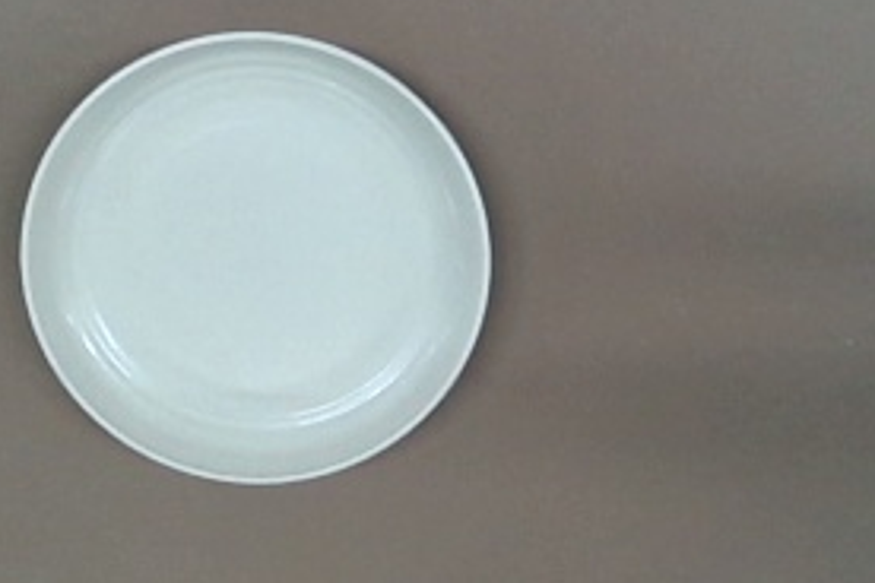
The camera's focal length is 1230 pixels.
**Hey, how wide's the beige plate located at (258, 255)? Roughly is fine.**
8 in

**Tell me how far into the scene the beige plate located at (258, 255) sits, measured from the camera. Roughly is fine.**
21 in

